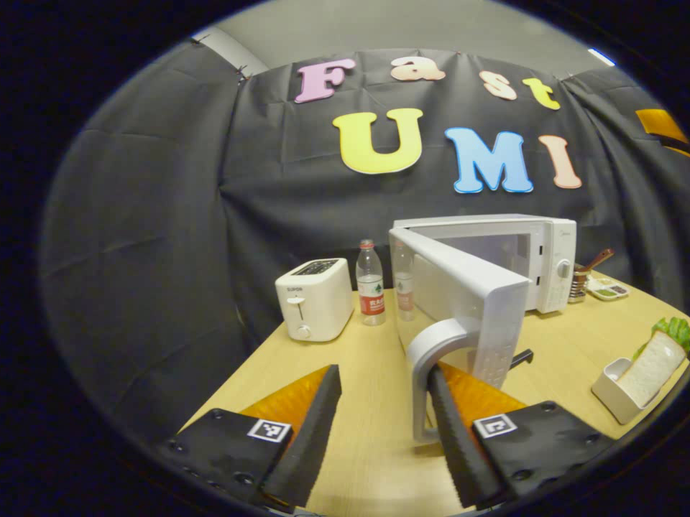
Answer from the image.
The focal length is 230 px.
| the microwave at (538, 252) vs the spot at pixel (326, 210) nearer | the microwave at (538, 252) |
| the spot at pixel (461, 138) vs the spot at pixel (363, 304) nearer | the spot at pixel (363, 304) |
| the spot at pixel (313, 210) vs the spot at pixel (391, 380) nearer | the spot at pixel (391, 380) |
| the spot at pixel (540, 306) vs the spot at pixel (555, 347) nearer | the spot at pixel (555, 347) |
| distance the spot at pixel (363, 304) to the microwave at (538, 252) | 468 millimetres |
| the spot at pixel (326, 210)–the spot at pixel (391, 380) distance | 672 millimetres |
